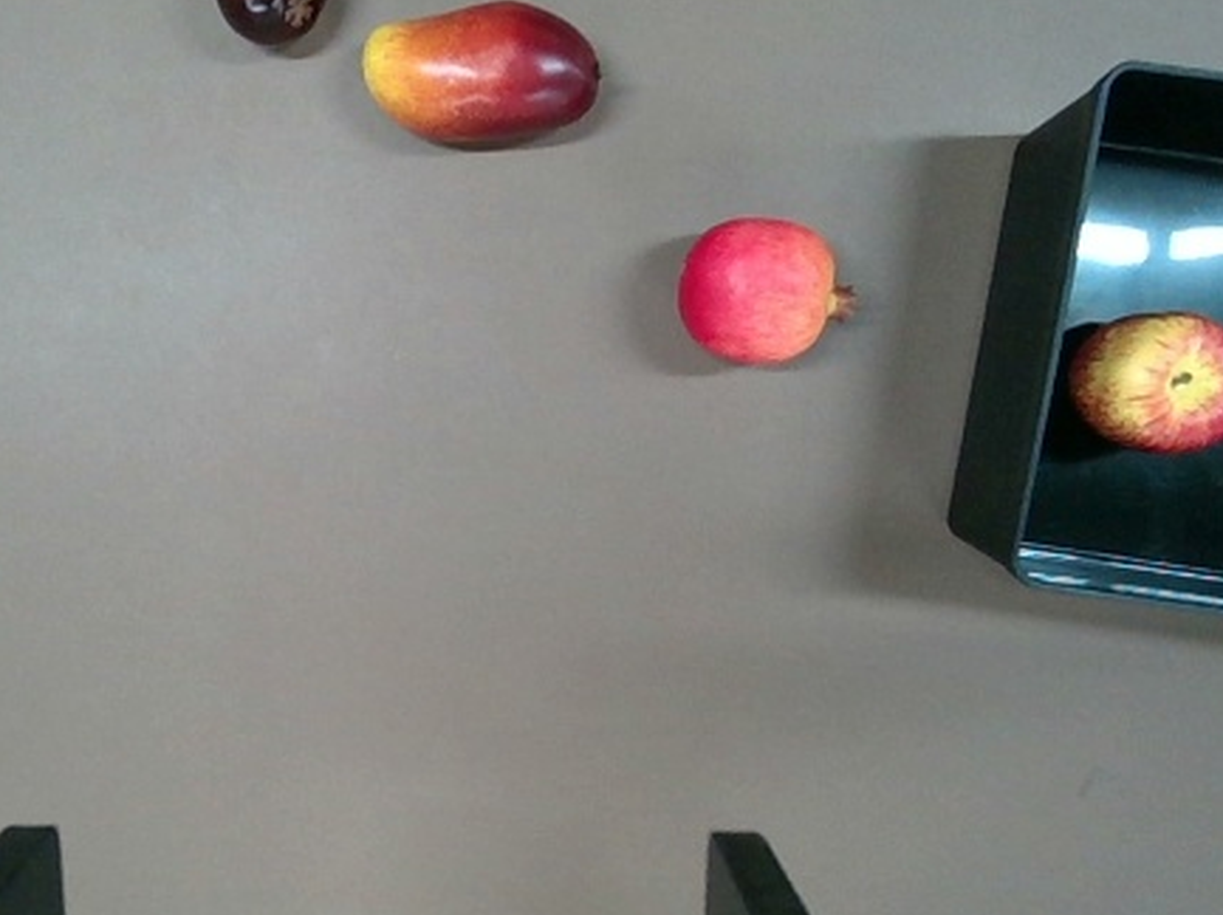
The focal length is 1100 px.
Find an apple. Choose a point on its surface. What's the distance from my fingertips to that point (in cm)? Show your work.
Where the fingertips would meet: at (383, 889), depth ~ 16.4 cm
Apple: at (1165, 382), depth ~ 53.0 cm
Forward = object depth - fingertip depth = 53.0 - 16.4 = 36.6 cm
Right of the fingertips ~ 35.8 cm
Down from the fingertips ~ -10.8 cm
Total distance = sqrt(forward**2 + right**2 + down**2) = sqrt(36.6**2 + 35.8**2 + (-10.8)**2) = 52.3 cm
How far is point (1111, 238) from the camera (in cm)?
59.0
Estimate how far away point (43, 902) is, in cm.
14.6
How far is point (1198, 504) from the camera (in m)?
0.602
